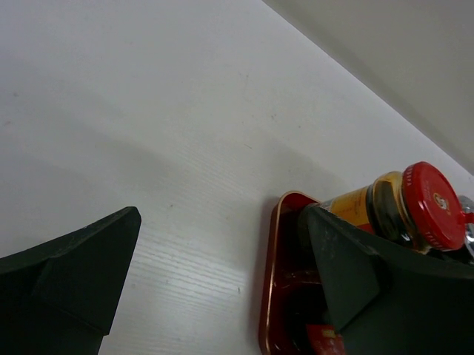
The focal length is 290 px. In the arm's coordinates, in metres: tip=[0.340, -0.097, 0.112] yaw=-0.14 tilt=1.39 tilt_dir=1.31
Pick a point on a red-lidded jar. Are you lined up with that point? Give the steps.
Red-lidded jar: at (429, 203)
Spot straight below the gripper: (156, 251)
Error right in the image ≈ 0.136 m
Error up in the image ≈ 0.021 m
Image right, in the arm's axes = (cos(yaw), sin(yaw)) = (cos(-0.14), sin(-0.14)) = (0.990, -0.140)
Image up, in the arm's axes = (-sin(yaw), cos(yaw)) = (0.140, 0.990)
Move = error right * image right + error up * image up = 0.136 * (0.990, -0.140) + 0.021 * (0.140, 0.990) = (0.138, 0.002) m
Target = tip + move = (0.340, -0.097) + (0.138, 0.002) = (0.478, -0.095) m
Length of the move = sqrt(0.138^2 + 0.002^2) = 0.138 m
Lined up (within 0.02 m)? 0.138 >= 0.02, so no
